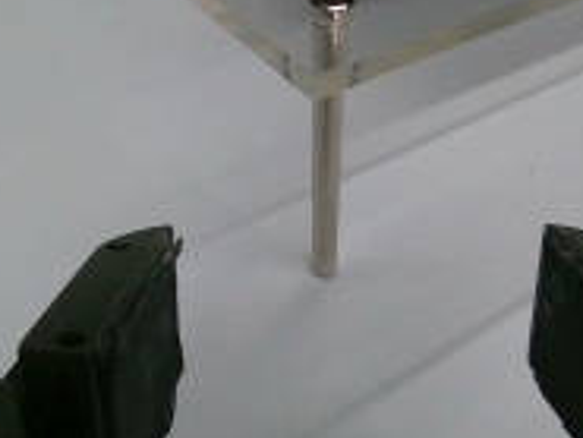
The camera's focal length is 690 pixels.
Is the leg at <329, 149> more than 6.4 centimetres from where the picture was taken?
Yes.

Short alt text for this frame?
Open gripper facing a thin metal rod

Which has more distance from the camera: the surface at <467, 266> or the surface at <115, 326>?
surface at <467, 266>

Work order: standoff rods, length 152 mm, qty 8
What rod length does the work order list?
152 mm

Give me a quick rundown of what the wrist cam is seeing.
Two dark gripper fingers sit open at the lower left and right edges. Between them, a thin silvery metal rod runs down from the corner of a clear sheet toward a plain whitish surface. Soft shadow lines cross that surface diagonally.

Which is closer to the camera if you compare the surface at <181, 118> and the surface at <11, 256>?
surface at <11, 256>

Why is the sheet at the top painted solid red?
It isn't red; the sheet is clear and see-through.

